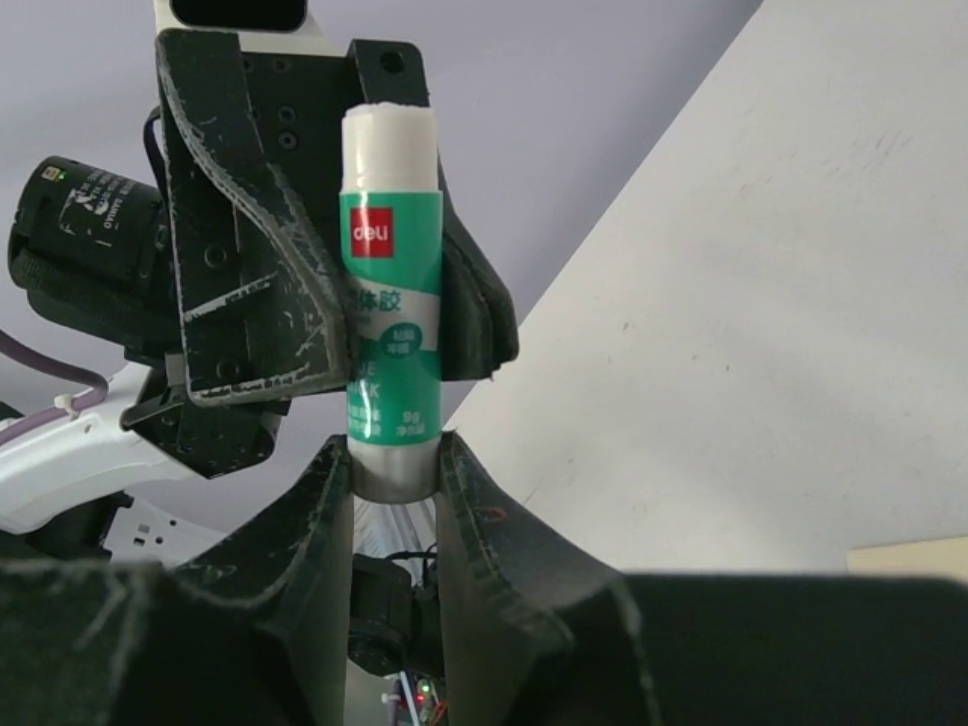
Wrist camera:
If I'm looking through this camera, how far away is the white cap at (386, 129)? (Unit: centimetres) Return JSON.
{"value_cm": 11.5}
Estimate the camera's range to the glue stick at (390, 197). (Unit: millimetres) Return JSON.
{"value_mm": 116}
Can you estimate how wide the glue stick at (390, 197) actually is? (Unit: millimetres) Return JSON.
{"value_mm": 17}
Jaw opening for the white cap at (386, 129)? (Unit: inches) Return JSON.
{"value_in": 0.7}
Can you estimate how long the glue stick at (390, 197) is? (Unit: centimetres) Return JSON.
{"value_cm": 7.4}
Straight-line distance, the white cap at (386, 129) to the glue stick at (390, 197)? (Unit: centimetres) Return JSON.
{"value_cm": 1.2}
